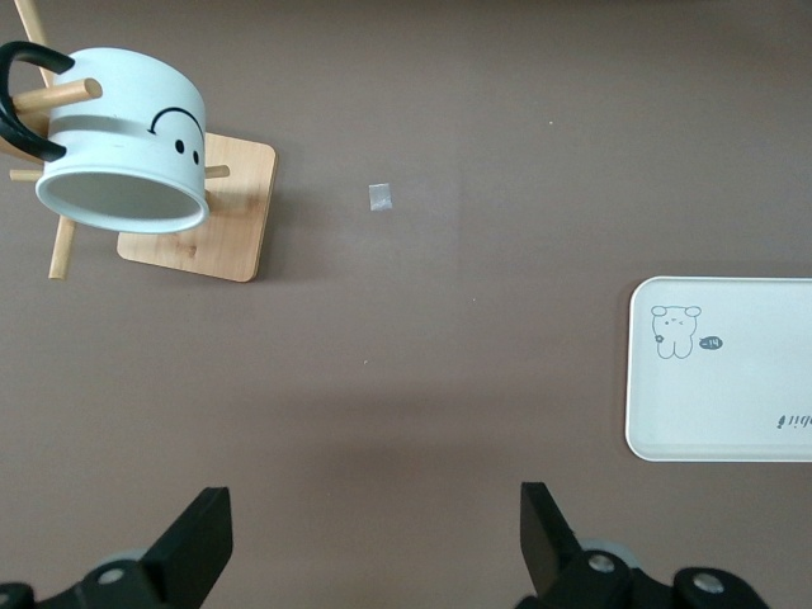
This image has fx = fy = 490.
Lateral offset direction of the cup relative to the TCP: left or right?
=> left
Still short of the cup after the jaws advance 4 in straight ahead? (yes/no)
=> yes
